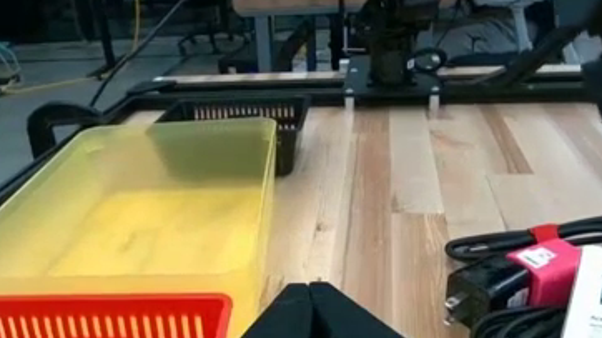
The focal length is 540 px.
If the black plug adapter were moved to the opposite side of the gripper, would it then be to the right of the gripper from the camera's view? no
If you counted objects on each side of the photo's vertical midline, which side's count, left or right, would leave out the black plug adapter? left
